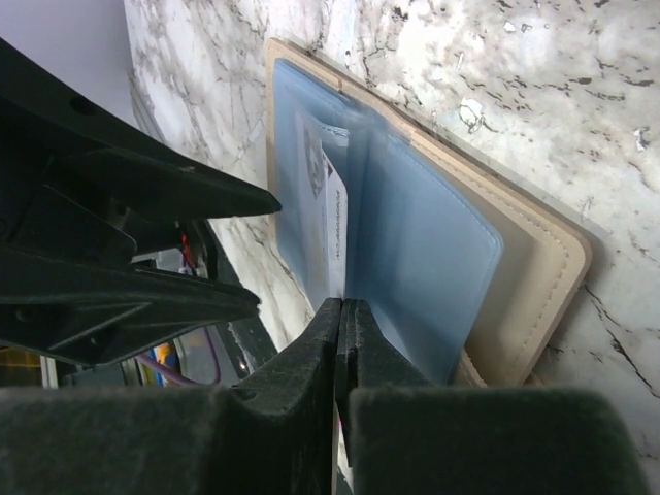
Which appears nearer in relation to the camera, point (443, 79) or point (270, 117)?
point (443, 79)

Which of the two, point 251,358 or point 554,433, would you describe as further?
point 251,358

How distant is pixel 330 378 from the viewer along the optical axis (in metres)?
0.09

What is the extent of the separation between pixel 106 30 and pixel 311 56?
0.55 meters

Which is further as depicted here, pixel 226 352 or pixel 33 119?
pixel 226 352

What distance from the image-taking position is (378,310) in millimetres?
150

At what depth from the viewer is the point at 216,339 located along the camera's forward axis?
0.50 meters

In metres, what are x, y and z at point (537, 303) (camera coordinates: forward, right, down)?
(0.102, 0.049, 0.013)

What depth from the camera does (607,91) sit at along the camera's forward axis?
0.257ft

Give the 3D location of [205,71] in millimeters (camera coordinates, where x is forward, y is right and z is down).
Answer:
(310, -83, -119)

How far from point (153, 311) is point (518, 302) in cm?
13.3

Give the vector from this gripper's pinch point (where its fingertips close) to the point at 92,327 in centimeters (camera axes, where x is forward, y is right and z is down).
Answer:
(2.4, -9.4, 1.0)

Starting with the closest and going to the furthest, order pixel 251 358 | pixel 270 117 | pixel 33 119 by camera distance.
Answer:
1. pixel 33 119
2. pixel 270 117
3. pixel 251 358

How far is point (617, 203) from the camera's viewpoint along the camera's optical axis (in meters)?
0.08

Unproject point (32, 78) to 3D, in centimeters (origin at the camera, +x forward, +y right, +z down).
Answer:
(16.6, -10.5, -6.0)

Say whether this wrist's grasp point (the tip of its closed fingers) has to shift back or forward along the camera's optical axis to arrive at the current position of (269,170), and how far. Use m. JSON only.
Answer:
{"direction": "forward", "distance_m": 0.069}

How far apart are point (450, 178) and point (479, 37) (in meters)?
0.03

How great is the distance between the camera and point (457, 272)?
0.11 m

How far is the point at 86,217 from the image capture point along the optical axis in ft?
0.65

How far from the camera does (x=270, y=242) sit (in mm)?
271

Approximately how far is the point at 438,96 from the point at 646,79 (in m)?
0.05

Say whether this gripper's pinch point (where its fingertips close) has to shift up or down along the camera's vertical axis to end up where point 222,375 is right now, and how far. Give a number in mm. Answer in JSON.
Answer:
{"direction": "down", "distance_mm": 121}

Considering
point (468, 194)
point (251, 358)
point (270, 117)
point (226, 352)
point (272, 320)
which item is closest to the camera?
point (468, 194)

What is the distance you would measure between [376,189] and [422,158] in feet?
0.07

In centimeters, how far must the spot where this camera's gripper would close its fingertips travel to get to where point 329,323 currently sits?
3.4

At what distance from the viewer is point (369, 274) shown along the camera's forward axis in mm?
151
